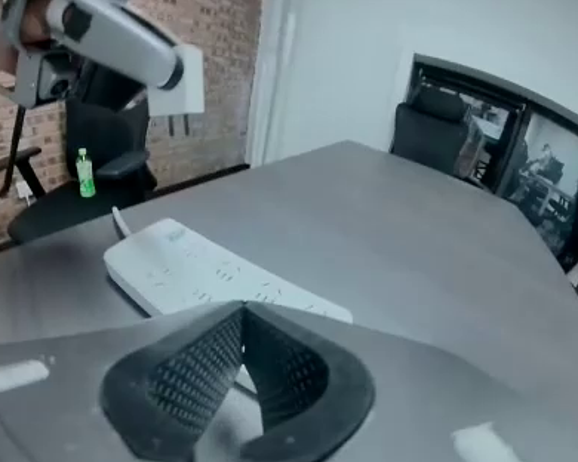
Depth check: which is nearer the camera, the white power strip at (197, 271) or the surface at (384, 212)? The white power strip at (197, 271).
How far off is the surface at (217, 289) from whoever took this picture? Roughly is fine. 166 millimeters.
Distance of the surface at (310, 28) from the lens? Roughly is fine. 1295 millimeters.
